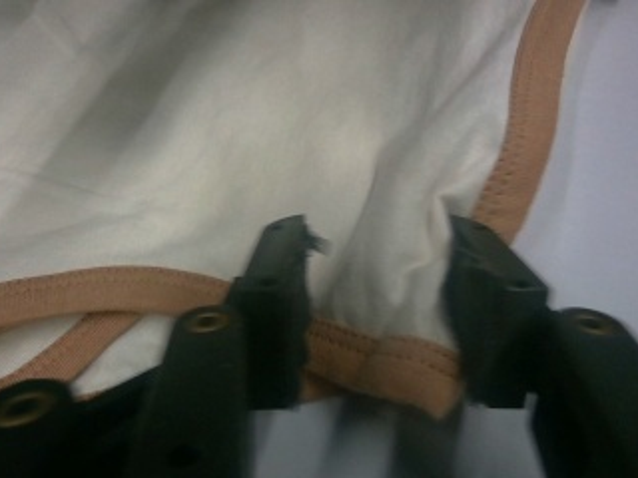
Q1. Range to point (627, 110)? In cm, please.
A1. around 11.9 centimeters

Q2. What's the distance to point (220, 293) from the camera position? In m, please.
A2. around 0.095 meters

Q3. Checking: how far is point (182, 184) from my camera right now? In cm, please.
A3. around 13.4 centimeters

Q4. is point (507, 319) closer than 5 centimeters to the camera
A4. nope

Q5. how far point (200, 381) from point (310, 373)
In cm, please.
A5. around 3.4 centimeters

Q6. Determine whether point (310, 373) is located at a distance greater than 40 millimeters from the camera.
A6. yep

